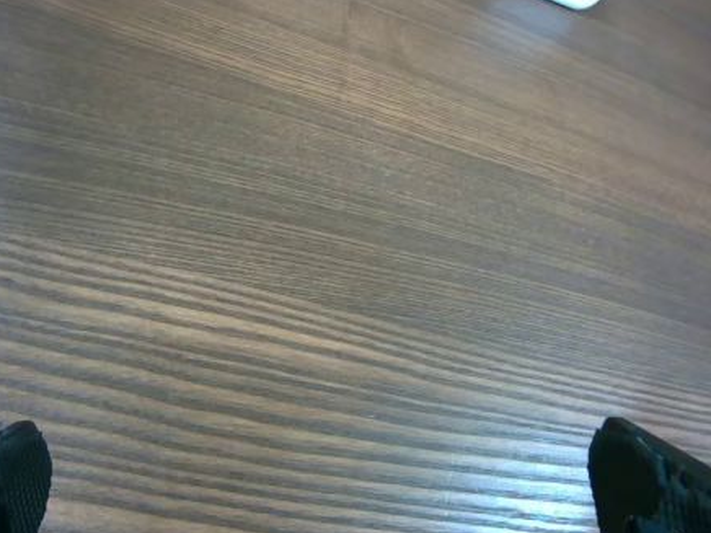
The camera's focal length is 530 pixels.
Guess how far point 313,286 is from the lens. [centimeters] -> 24 centimeters.
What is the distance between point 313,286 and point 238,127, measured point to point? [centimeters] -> 9 centimeters.
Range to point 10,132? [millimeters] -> 210 millimeters.
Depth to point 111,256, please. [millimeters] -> 207 millimeters.
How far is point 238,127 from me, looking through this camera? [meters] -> 0.26 meters.
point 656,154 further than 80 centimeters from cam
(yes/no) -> No.
